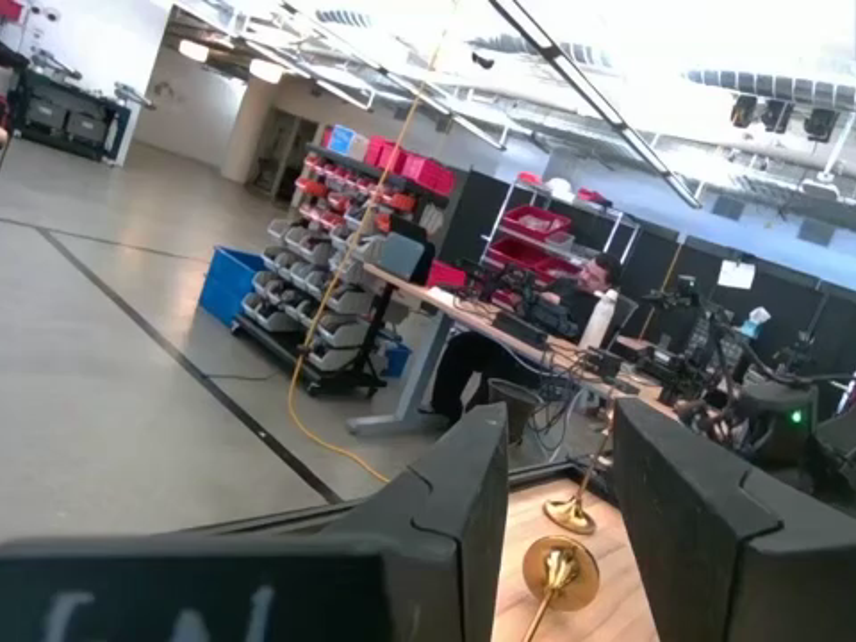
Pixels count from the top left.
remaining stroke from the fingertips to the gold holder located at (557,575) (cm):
29
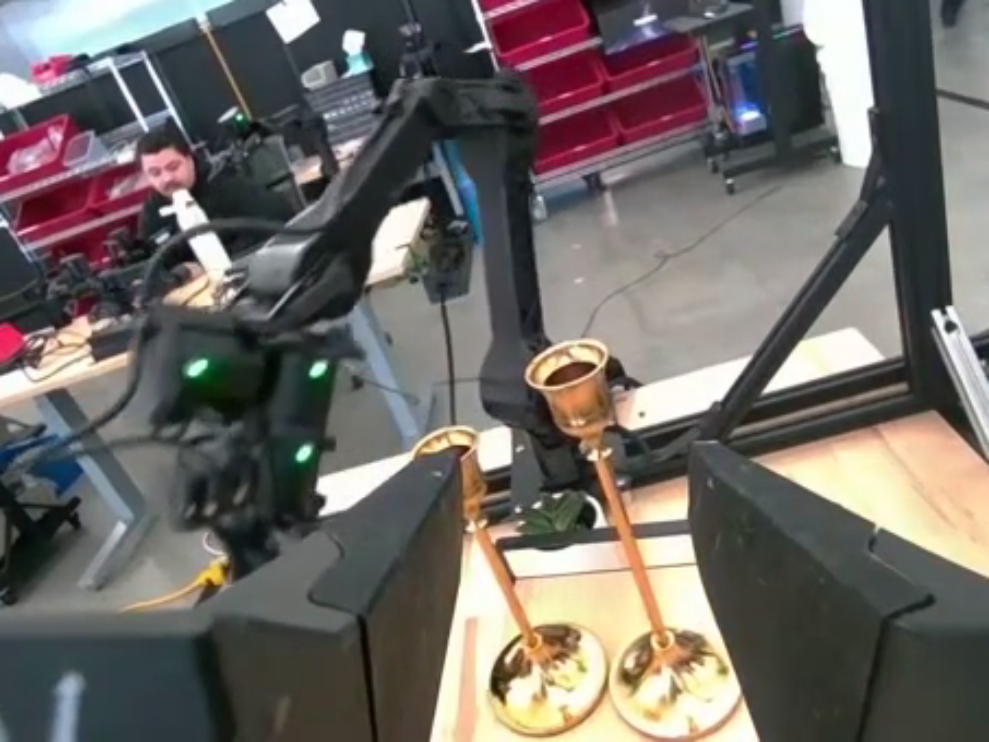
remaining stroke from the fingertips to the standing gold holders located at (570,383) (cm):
14
